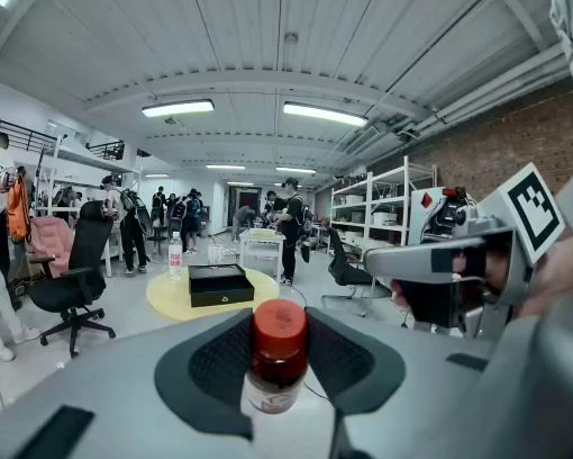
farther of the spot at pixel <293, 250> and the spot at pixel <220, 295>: the spot at pixel <293, 250>
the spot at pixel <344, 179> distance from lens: 13.8 feet
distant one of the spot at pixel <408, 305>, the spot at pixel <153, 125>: the spot at pixel <153, 125>
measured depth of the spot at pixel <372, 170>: 12.7 feet
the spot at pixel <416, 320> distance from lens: 0.5 feet
